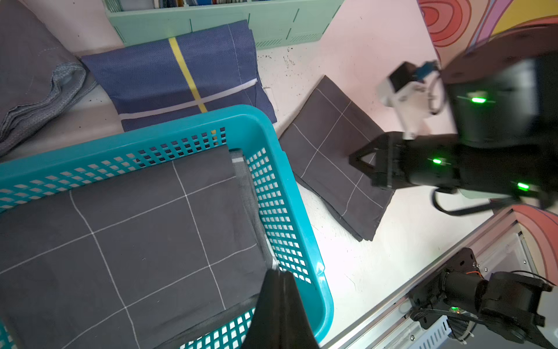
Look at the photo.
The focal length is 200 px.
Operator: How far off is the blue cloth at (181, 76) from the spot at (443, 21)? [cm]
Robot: 68.3 cm
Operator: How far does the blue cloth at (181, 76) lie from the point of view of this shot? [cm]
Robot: 28.0 cm
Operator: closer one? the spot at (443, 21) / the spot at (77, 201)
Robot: the spot at (77, 201)
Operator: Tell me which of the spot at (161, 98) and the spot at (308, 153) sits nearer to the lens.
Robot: the spot at (161, 98)
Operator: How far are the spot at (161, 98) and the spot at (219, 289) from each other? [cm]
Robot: 26.0 cm
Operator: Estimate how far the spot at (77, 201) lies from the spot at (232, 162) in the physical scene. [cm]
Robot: 16.5 cm
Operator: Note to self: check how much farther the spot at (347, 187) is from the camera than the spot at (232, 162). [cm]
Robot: 11.2 cm
